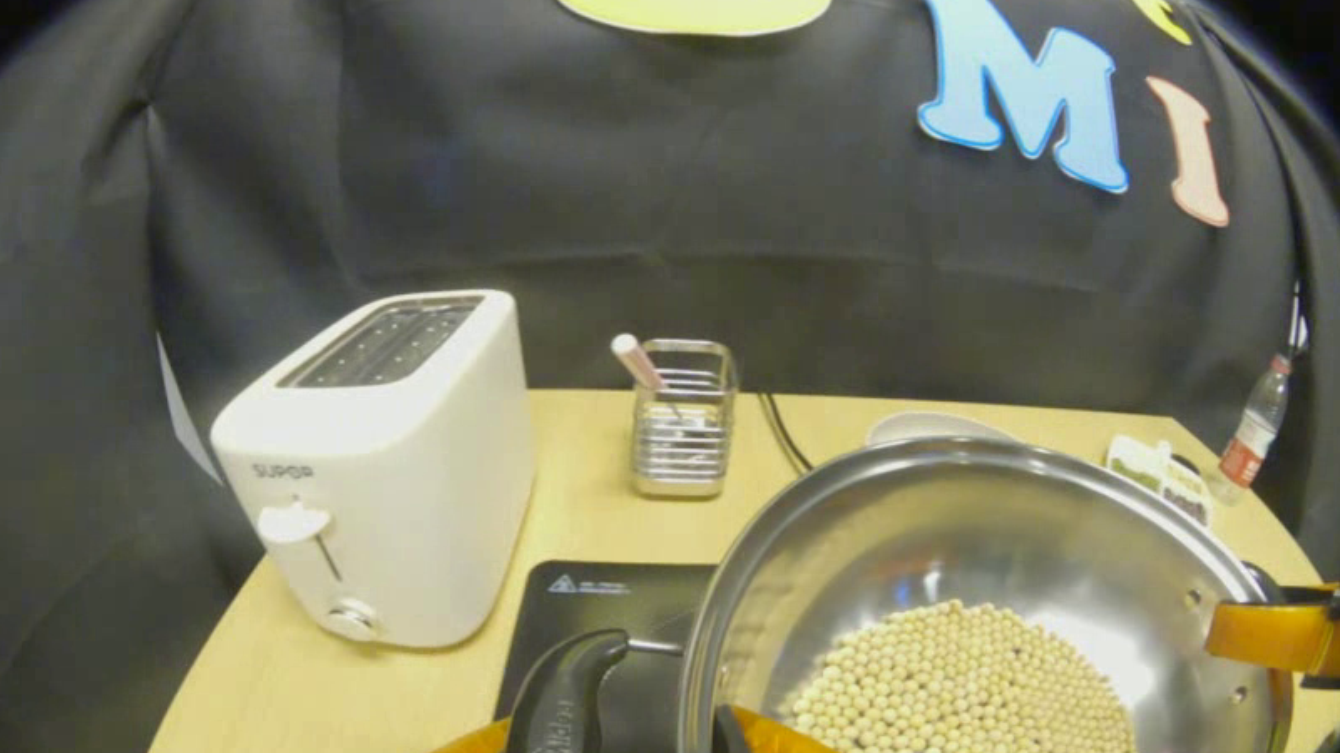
grip width for the small utensil holder - 3.1 inches.
